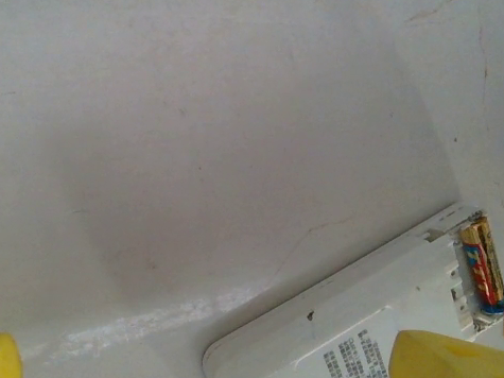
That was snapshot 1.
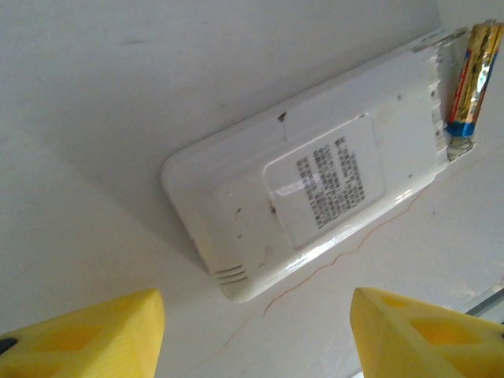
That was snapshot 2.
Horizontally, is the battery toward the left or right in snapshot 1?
right
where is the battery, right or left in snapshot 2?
right
